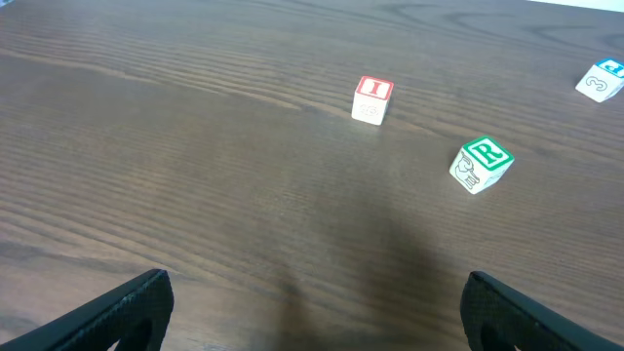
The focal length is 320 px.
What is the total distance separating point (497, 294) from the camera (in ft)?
0.26

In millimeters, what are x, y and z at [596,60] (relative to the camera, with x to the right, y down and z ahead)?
(348, -142, 387)

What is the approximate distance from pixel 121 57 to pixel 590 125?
51.4 cm

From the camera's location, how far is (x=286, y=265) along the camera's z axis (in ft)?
0.71

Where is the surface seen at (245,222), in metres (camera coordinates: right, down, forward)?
(-0.052, 0.035, 0.237)

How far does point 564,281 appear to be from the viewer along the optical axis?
21.5 centimetres

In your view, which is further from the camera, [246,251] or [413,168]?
[413,168]

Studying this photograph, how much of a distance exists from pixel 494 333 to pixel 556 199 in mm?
234

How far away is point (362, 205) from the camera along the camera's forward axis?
0.819ft

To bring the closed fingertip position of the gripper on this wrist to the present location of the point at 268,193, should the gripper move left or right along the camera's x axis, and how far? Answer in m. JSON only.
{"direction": "left", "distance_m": 0.036}

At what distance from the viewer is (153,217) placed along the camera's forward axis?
0.24 meters

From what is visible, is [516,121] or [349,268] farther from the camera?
[516,121]

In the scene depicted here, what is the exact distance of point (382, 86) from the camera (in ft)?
0.97

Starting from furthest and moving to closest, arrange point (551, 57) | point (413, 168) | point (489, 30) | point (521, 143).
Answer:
point (489, 30) > point (551, 57) > point (521, 143) > point (413, 168)

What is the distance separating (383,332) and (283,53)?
317mm

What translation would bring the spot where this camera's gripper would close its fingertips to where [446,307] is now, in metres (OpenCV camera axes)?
(0.086, 0.051, 0.107)

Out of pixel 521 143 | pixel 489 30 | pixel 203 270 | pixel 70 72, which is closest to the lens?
pixel 203 270

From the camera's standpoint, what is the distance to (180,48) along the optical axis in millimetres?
382

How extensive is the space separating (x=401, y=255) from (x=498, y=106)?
211mm

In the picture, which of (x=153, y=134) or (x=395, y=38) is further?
(x=395, y=38)

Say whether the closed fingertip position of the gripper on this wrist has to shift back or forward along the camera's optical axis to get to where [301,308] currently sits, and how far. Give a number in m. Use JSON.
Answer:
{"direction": "forward", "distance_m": 0.105}

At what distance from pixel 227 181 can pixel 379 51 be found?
0.25 meters

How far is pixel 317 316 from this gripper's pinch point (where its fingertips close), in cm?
11.6

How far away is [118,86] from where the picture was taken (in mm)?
334

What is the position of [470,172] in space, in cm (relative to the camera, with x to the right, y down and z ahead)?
(12.4, -0.3, 25.0)

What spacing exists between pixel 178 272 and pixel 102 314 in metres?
0.16

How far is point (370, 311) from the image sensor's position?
200 mm
